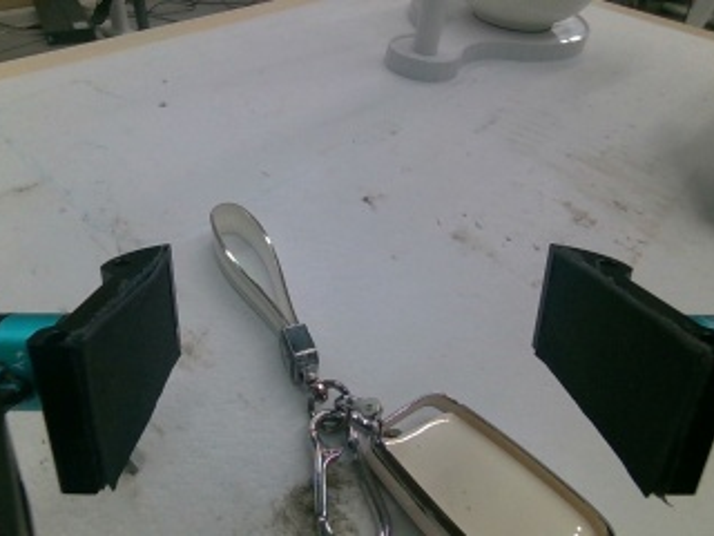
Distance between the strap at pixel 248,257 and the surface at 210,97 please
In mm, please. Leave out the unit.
164

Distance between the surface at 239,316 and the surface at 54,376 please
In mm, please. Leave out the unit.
130

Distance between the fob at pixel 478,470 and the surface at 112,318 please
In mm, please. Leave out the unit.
121

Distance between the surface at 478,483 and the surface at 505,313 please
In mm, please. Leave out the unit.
85

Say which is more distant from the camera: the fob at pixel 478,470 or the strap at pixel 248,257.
strap

